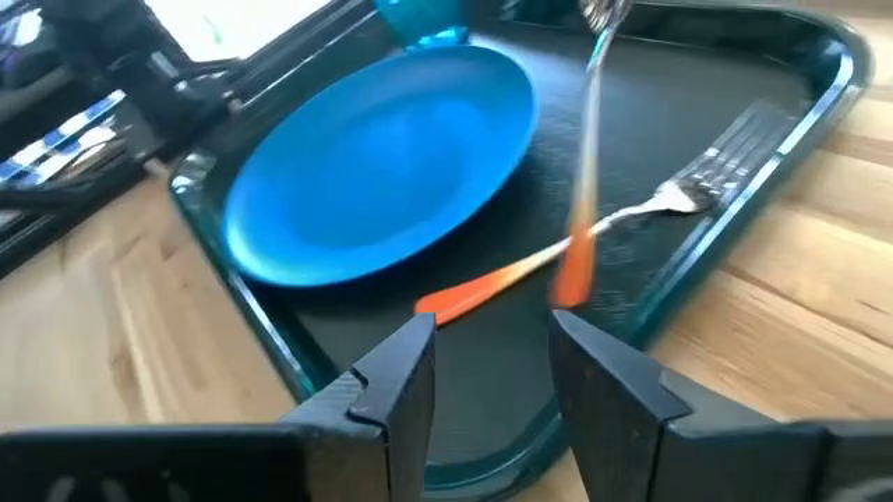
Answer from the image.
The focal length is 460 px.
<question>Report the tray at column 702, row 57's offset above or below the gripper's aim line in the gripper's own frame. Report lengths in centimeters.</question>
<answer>up 7.3 centimeters</answer>
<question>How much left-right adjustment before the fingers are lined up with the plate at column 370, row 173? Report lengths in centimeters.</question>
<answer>left 7.4 centimeters</answer>
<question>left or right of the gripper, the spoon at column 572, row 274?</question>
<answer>right</answer>
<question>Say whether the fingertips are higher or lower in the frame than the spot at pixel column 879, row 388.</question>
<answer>higher</answer>
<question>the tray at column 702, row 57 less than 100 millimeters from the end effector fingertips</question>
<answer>no</answer>
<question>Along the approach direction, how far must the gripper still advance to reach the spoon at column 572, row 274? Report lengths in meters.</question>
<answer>0.118 meters</answer>
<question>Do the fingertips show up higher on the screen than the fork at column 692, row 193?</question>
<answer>no</answer>
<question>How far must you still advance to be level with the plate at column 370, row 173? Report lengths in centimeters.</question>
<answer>24.7 centimeters</answer>
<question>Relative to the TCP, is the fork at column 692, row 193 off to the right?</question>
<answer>yes</answer>
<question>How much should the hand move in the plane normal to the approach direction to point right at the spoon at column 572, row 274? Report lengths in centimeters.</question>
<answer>right 5.0 centimeters, then down 3.6 centimeters</answer>
